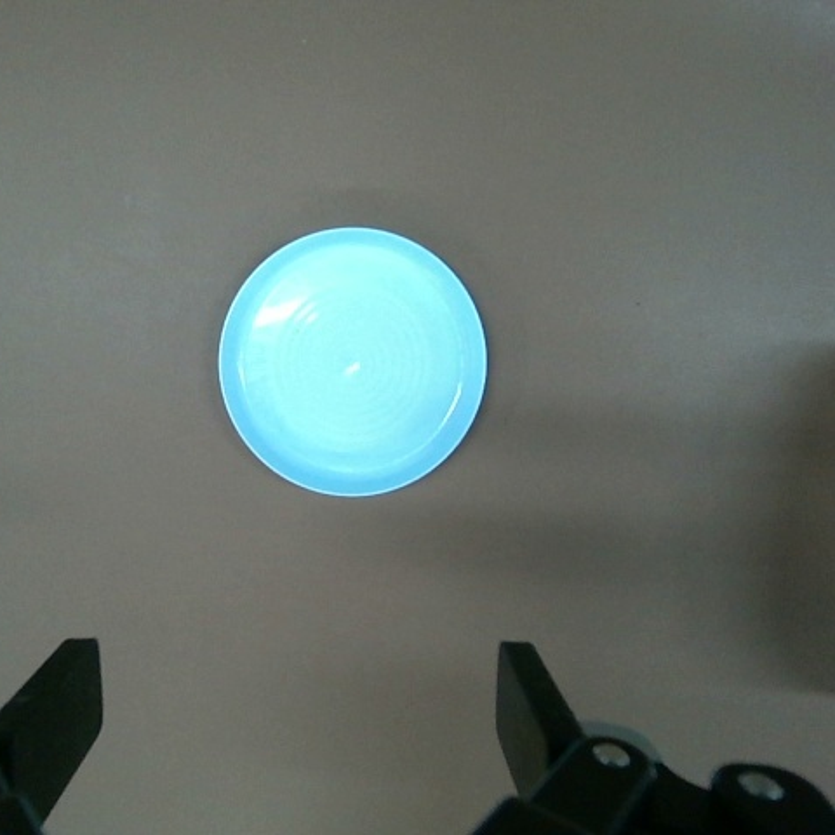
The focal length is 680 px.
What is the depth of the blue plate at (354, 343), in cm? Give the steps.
True size ≈ 18.5 cm
Edge pixels: (353, 228), (353, 494)
Size in pixels = 494 - 228 = 266 px
Depth = focal length × true size / size in pixels = 680 × 18.5 / 266 = 47.3 cm
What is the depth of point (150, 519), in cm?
50.5
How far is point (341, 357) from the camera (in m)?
0.48
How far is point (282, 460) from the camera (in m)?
0.48
